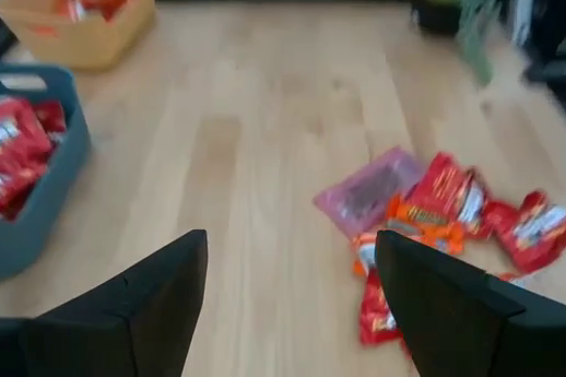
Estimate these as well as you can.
The yellow bin at pixel column 84, row 44 is the target. Which way does the pinkish-mauve packet at pixel column 354, row 200 have to move in the image to reach it, right or left? Left
Which horizontal direction does the red candy packet at pixel column 539, row 230 take toward the yellow bin at pixel column 84, row 44 in this image, right or left? Left
In camera depth, does carrying the red candy packet at pixel column 539, row 230 to the yellow bin at pixel column 84, row 44 take it farther from the lens or closer to the lens? Farther
